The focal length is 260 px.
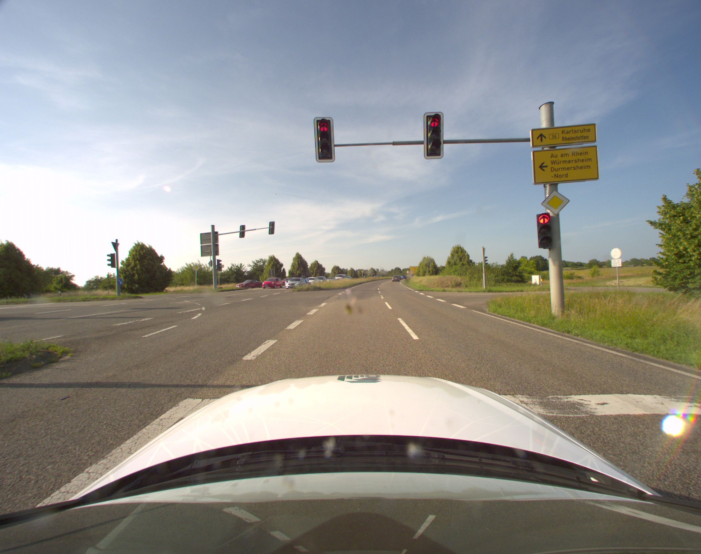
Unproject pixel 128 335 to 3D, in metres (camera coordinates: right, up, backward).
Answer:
(-6.16, -1.59, -7.13)

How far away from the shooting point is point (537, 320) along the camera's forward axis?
26.8ft

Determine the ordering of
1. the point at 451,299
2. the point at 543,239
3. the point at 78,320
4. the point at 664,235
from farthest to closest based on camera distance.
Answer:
the point at 451,299
the point at 664,235
the point at 78,320
the point at 543,239

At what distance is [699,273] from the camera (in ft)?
35.5

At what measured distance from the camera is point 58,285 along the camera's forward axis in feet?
182

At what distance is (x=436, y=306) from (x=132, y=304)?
18.3m

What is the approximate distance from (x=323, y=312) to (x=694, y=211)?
1566 centimetres

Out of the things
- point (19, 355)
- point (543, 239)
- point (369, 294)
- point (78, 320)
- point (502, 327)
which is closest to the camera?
point (19, 355)

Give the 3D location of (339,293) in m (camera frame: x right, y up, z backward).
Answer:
(-1.48, -1.63, -24.55)

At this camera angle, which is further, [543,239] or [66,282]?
[66,282]

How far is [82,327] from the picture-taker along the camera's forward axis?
8.46m

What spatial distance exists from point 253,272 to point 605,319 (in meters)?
79.7

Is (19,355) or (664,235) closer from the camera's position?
(19,355)

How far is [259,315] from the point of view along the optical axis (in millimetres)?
10751

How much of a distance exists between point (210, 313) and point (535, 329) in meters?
12.3

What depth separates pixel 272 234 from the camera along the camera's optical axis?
93.1 feet

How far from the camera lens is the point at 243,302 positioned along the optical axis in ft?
53.0

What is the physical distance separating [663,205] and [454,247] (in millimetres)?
33787

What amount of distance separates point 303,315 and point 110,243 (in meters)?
20.6

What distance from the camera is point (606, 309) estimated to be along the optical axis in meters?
8.11

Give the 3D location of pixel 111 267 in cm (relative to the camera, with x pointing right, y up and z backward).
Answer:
(-1947, 61, -2090)

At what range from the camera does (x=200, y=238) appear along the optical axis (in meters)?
29.8

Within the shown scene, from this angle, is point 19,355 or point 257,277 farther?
point 257,277
